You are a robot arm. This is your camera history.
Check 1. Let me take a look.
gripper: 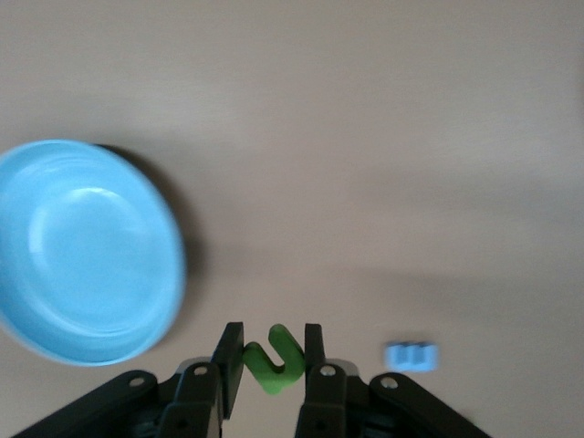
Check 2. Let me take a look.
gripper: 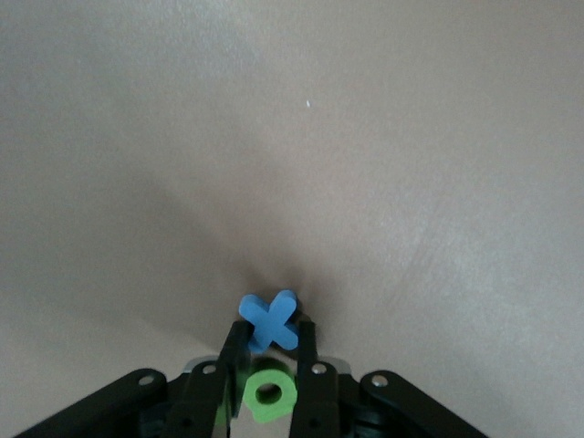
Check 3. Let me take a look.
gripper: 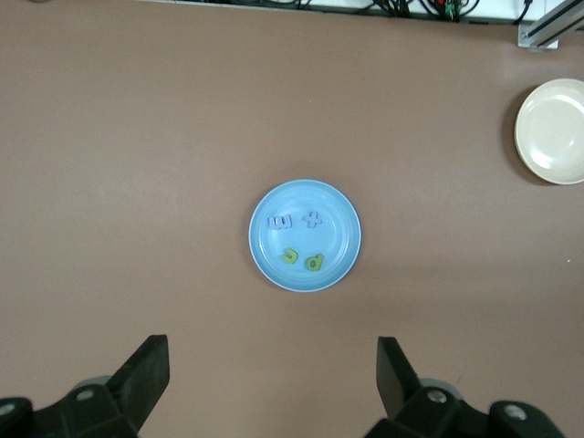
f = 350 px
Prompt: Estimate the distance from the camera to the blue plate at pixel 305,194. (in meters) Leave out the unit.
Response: 0.646

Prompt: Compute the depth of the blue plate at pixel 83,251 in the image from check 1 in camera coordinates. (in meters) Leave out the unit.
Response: 0.317

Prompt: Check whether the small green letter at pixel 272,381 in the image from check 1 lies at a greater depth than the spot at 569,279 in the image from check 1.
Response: no

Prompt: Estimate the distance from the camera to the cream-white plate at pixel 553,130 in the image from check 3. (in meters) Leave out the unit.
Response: 0.675

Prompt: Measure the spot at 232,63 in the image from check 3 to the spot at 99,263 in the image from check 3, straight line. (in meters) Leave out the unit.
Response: 0.435

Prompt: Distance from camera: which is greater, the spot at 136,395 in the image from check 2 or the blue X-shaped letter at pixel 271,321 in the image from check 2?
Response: blue X-shaped letter at pixel 271,321 in the image from check 2

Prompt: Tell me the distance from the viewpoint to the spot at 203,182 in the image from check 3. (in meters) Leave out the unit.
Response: 0.641

